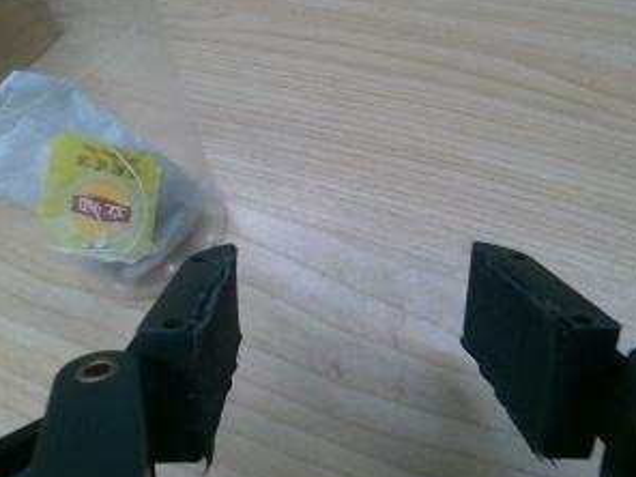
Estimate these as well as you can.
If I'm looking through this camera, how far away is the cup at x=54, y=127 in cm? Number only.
12
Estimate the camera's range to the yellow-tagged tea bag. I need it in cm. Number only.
12
